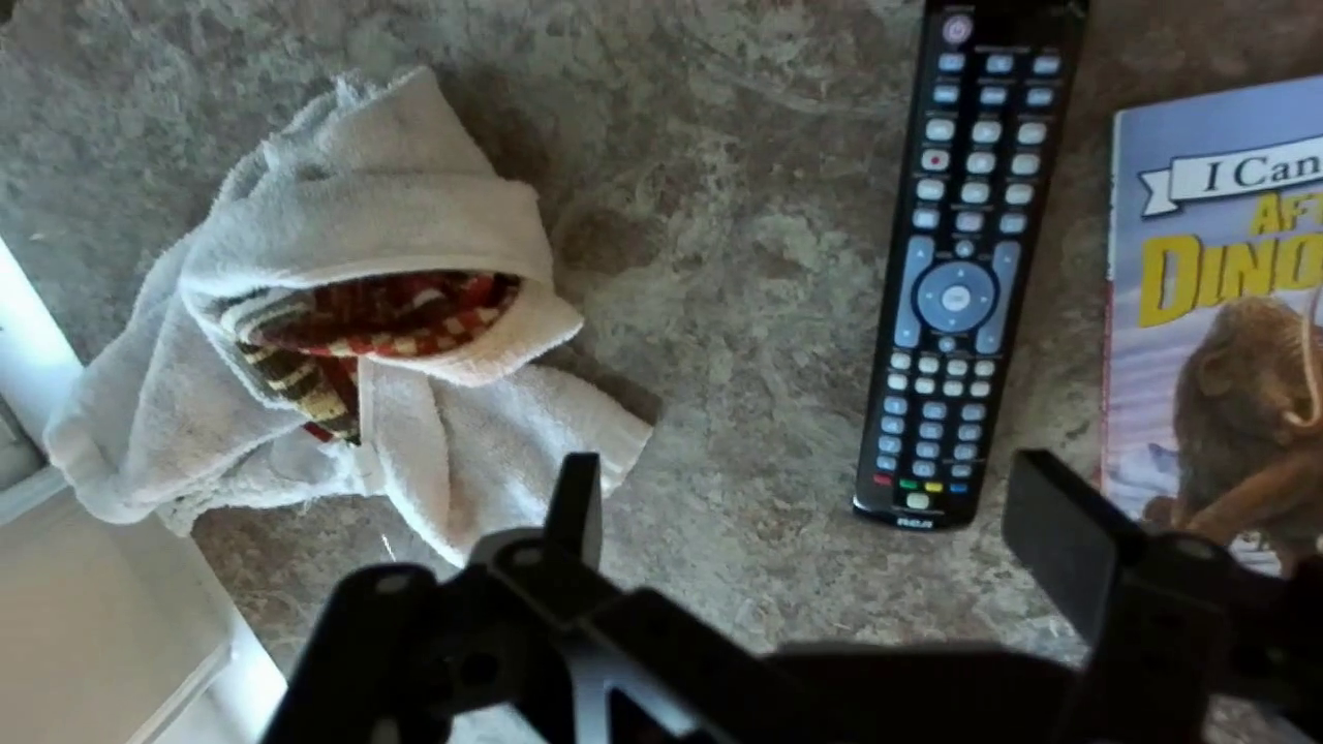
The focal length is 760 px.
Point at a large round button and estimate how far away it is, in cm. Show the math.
Location: (957, 290)
Edges: (916, 296), (994, 296)
Span in pixels = 994 - 916 = 78 px
Physical span ~ 2.6 cm
Distance = focal length * physical span / span in pixels = 760 * 2.6 / 78 = 25.3 cm
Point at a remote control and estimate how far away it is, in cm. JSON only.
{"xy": [998, 53], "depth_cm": 23.0}
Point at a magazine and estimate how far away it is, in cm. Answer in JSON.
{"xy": [1214, 153], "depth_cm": 25.0}
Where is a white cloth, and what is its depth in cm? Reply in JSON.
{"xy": [365, 194], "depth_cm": 24.1}
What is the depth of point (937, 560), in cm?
33.8
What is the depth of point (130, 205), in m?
0.344
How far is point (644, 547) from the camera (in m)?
0.365
